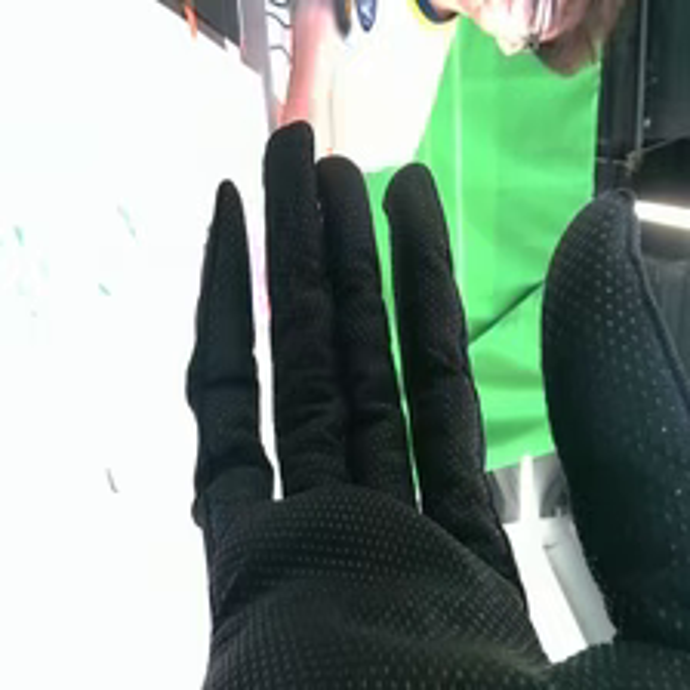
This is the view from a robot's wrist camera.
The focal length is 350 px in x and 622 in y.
[request] Can you tell how far the spot at pixel (81, 398) is from the camera?
[reply] Maybe 14.5 cm.
[request] How far is the spot at pixel (152, 60) from where the picture was taken?
[reply] It's roughly 20.3 cm from the lens.
[request] Check the photo: how much farther is the spot at pixel (546, 602) than the spot at pixel (170, 559)?
[reply] About 313.9 cm.
[request] 10 cm — is the spot at pixel (161, 269) closer than that to the camera? Yes or no?
[reply] No
